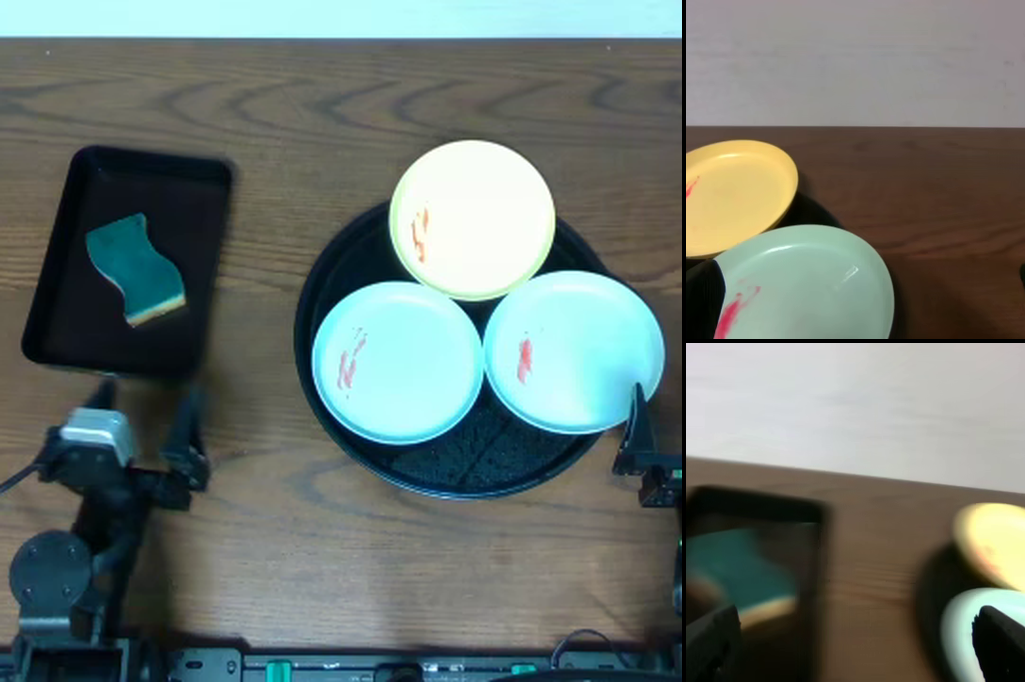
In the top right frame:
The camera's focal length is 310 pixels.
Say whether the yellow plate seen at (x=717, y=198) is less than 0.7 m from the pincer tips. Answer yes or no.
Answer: yes
